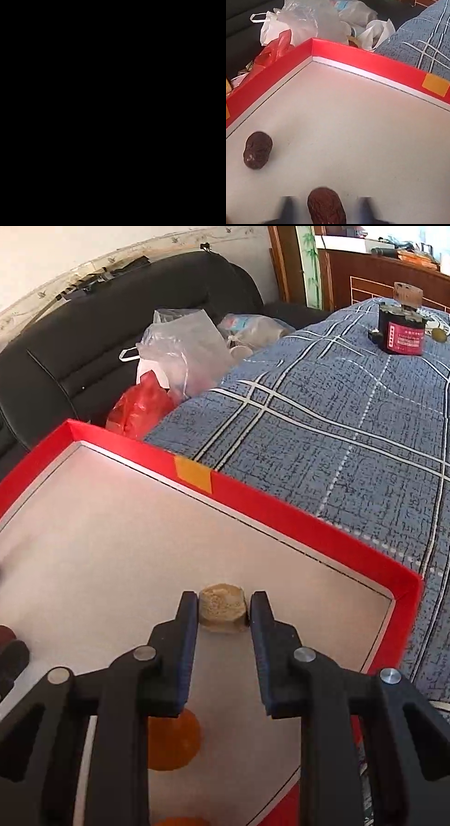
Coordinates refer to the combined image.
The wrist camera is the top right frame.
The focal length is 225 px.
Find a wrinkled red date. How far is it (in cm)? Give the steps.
Location: (327, 216)
Endpoints: (310, 216), (343, 206)
Size in pixels = √((343 − 310)² + (216 − 206)²) = 34 px
True size ≈ 1.8 cm
Distance = focal length × true size / size in pixels = 225 × 1.8 / 34 = 11.9 cm
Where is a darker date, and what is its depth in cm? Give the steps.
Location: (258, 150)
Endpoints: (251, 168), (263, 131)
Size in pixels = √((263 − 251)² + (168 − 131)²) = 39 px
True size ≈ 2.5 cm
Distance = focal length × true size / size in pixels = 225 × 2.5 / 39 = 14.4 cm
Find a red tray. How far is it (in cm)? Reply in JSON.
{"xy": [402, 70], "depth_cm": 19.0}
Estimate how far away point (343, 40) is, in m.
0.676
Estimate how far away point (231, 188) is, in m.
0.135
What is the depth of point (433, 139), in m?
0.167
